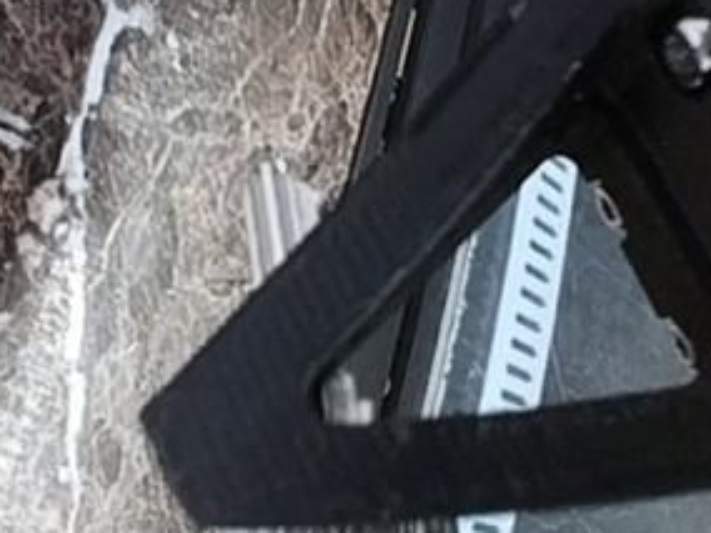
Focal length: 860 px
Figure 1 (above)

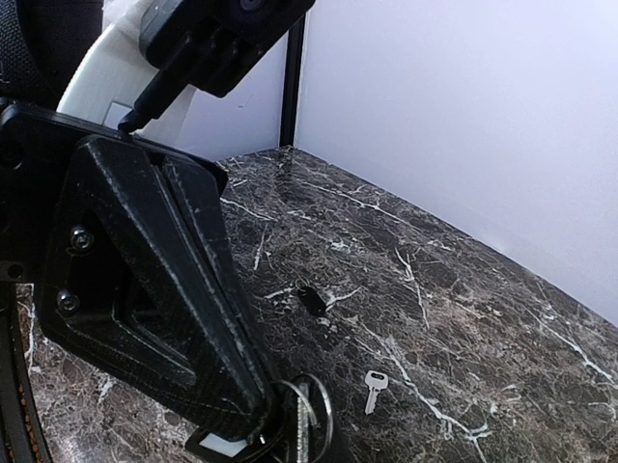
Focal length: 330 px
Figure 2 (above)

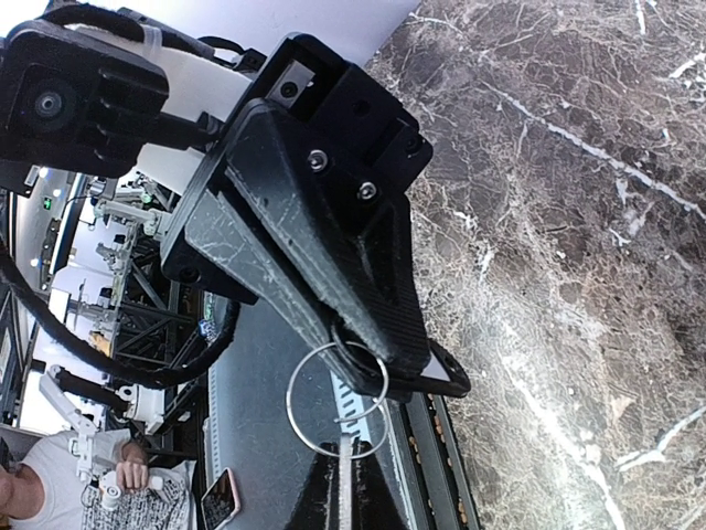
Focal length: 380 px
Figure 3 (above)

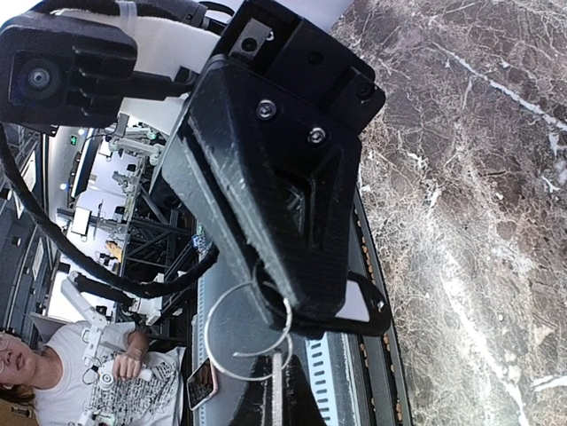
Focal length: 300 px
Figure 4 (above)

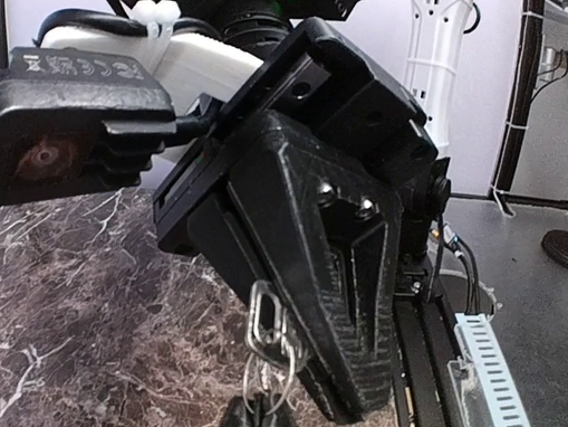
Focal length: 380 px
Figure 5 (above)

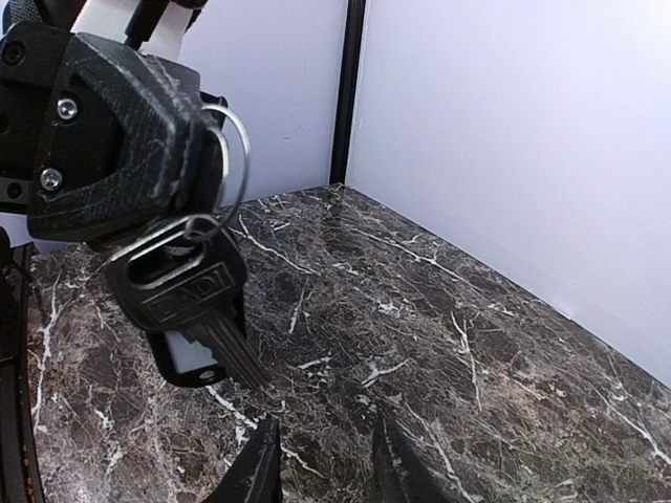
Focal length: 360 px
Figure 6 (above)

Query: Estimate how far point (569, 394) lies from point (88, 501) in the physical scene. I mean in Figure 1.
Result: 22.5 cm
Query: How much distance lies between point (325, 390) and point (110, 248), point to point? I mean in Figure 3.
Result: 361.2 cm
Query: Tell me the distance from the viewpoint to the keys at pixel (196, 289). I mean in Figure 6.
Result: 6.2 cm
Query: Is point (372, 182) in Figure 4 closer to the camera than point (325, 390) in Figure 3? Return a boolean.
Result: true
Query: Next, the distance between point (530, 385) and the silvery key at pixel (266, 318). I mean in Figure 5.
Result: 34.7 cm
